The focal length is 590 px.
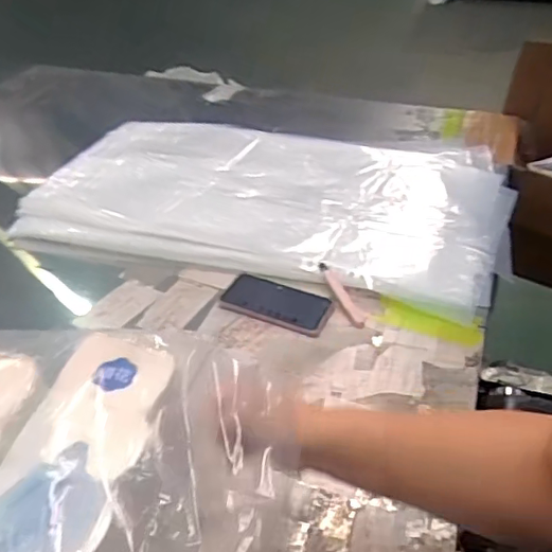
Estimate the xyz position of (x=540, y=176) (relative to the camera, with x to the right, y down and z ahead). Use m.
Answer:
(0.543, -0.204, 1.212)

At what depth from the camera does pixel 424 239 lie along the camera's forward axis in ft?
3.228

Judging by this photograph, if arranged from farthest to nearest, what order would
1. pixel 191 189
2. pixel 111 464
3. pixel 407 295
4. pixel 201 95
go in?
pixel 201 95, pixel 191 189, pixel 407 295, pixel 111 464

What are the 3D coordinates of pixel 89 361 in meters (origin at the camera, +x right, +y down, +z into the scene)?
(-0.148, 0.068, 0.470)

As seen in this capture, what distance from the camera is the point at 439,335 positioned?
33.26 inches

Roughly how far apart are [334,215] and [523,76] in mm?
581

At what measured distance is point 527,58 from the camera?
48.96 inches

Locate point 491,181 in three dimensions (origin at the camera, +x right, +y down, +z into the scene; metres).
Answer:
(0.418, -0.183, 1.149)

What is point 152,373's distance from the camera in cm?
46.2

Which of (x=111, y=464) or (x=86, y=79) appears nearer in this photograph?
(x=111, y=464)

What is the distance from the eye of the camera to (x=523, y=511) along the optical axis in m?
0.418

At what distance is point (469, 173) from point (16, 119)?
125.3 centimetres

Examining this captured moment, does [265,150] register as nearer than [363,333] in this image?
No

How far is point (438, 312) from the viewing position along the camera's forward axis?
88.2cm

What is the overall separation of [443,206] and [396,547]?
639 millimetres

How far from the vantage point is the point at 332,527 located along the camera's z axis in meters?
0.628

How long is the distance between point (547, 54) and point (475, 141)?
22.5 cm

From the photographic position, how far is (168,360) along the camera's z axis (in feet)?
1.541

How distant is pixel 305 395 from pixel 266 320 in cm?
14.6

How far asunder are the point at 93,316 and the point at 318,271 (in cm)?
34.6

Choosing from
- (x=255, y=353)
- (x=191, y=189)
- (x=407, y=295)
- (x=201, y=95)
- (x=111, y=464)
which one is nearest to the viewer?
(x=111, y=464)

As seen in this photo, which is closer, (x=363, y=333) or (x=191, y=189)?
(x=363, y=333)

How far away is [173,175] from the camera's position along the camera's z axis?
116.8 cm
